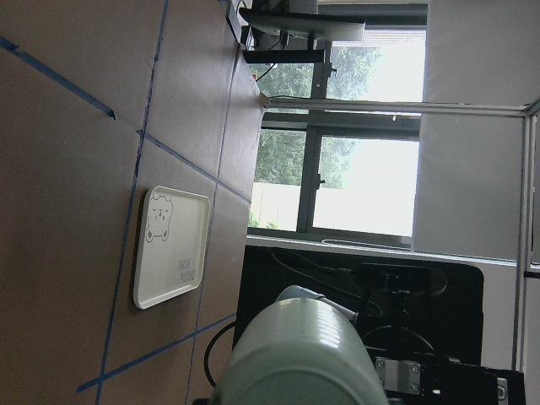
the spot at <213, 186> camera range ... 1018 millimeters
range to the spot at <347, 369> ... 130 millimeters
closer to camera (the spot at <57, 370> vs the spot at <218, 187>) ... the spot at <57, 370>
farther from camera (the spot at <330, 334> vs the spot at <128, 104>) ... the spot at <128, 104>
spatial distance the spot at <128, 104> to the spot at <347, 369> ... 578 millimeters
